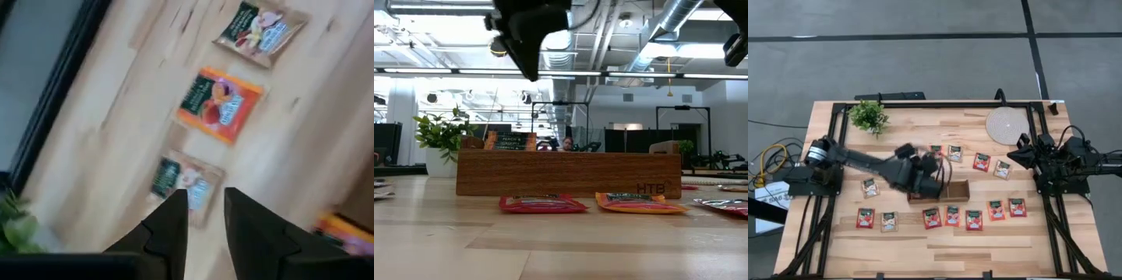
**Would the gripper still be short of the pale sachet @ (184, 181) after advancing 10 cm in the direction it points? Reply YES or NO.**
YES

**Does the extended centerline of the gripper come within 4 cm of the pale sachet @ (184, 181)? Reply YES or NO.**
NO

